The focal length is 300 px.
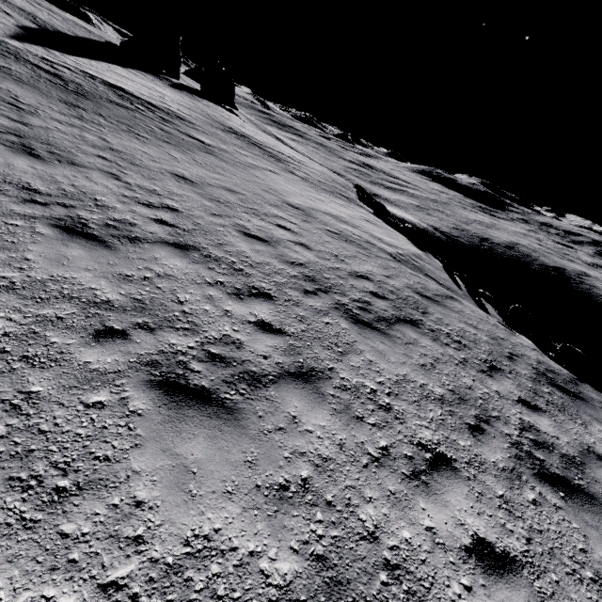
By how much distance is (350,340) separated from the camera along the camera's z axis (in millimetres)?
5945

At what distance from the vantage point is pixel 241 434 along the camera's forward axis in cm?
348

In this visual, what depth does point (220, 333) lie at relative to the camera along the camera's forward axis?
476 centimetres

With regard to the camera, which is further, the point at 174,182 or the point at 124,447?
the point at 174,182

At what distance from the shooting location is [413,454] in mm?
4148

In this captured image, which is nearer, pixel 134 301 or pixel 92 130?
pixel 134 301

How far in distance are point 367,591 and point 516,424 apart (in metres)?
4.56

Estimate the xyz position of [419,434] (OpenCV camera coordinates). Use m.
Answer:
(1.77, 2.00, 4.52)

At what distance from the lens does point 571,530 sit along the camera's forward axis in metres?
4.05

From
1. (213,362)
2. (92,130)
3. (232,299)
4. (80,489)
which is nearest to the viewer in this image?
(80,489)

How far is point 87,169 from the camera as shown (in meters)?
8.14

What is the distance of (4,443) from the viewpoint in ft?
8.57

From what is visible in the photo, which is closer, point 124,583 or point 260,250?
point 124,583

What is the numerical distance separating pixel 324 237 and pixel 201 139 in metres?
11.4

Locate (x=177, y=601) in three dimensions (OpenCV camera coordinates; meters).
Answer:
(-0.91, 2.21, 2.21)

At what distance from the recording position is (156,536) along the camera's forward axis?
2.47 m

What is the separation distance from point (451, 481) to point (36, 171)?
1027 centimetres

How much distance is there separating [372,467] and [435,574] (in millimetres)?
1094

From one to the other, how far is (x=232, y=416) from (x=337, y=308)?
12.6 ft

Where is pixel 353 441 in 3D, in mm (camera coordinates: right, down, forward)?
(688, 1853, 3967)

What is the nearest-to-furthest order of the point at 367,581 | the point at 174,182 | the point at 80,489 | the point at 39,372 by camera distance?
the point at 80,489 → the point at 367,581 → the point at 39,372 → the point at 174,182

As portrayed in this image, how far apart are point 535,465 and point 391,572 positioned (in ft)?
11.7

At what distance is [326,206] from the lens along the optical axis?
52.3 feet
